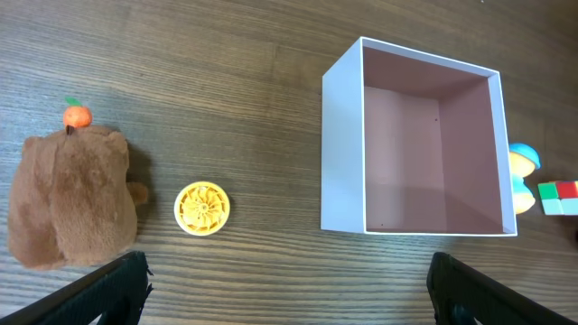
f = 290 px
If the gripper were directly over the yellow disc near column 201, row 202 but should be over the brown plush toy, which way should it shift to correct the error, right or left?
left
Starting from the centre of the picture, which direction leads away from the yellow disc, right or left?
right
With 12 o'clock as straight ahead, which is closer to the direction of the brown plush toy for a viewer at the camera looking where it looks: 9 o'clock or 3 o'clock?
9 o'clock
